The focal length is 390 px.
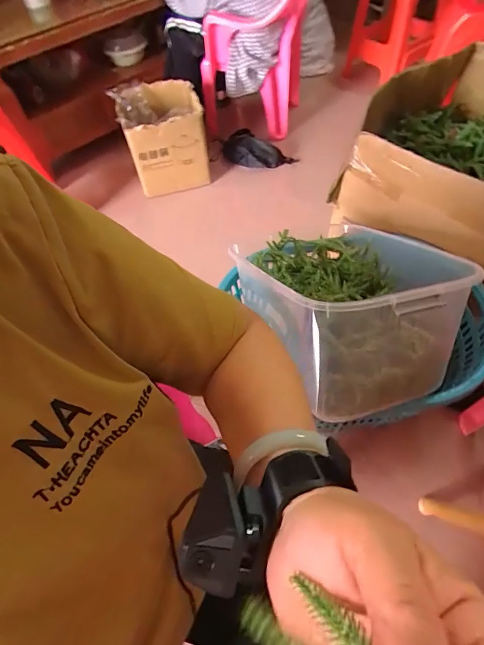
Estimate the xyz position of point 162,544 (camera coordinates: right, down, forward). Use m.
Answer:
(-0.066, 0.185, 0.324)

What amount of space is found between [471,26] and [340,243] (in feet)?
3.125

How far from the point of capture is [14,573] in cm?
21.3

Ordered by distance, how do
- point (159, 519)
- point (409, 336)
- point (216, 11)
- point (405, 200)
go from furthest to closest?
point (216, 11) > point (405, 200) > point (409, 336) > point (159, 519)

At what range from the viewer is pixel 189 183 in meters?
1.564

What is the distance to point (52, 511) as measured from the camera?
0.227 meters

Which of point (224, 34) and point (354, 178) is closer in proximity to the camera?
point (354, 178)

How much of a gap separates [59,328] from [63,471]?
0.084m

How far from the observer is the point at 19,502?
0.212 meters

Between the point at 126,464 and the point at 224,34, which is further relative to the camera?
the point at 224,34

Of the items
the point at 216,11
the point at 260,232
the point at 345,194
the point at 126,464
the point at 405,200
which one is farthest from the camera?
the point at 260,232

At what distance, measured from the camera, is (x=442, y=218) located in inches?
35.64

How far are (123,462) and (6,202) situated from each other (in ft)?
0.561

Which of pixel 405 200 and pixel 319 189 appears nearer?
pixel 405 200

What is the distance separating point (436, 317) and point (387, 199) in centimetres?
39.9

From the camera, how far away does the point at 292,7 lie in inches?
57.33

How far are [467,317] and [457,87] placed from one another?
78.8 cm

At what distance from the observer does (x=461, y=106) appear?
4.098 ft

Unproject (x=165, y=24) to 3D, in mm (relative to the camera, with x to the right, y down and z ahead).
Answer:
(-322, -1255, 1640)

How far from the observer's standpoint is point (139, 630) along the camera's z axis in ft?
1.087

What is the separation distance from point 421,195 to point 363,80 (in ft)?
5.141

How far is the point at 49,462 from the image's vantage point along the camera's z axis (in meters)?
0.220

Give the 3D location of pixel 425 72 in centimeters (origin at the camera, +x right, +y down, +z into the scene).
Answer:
(55.7, -76.1, 118.4)
